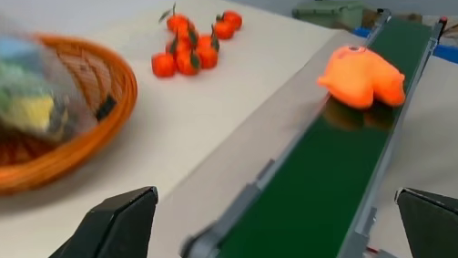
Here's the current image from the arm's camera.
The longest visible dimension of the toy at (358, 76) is 0.096 m.
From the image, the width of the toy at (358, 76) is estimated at 0.066 m.
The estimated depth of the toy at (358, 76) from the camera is 0.390 m.
